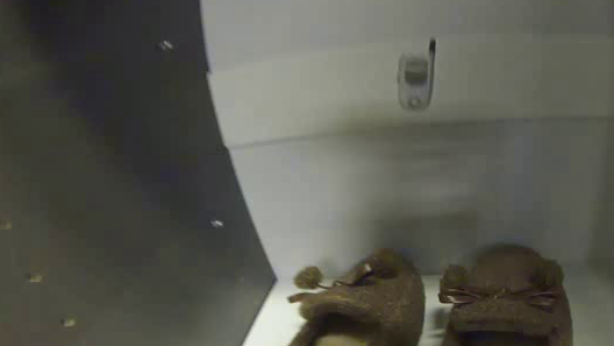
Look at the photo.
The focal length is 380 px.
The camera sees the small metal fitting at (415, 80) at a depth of 256 millimetres.
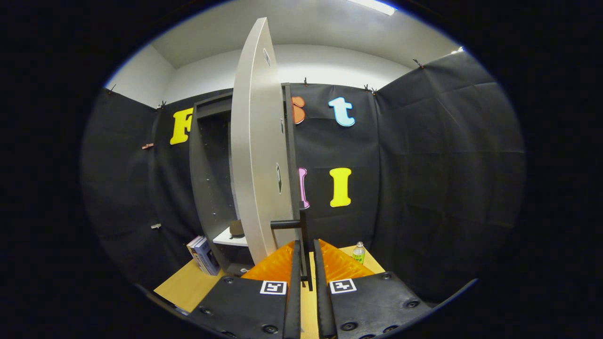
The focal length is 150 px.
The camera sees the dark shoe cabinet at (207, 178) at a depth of 522 millimetres.
